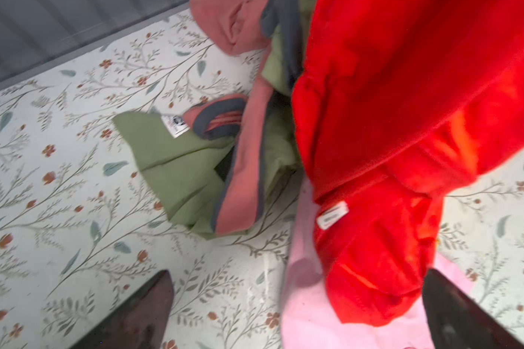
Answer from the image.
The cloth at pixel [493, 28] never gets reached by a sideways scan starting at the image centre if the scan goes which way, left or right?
Left

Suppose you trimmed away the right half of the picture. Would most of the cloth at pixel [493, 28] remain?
No

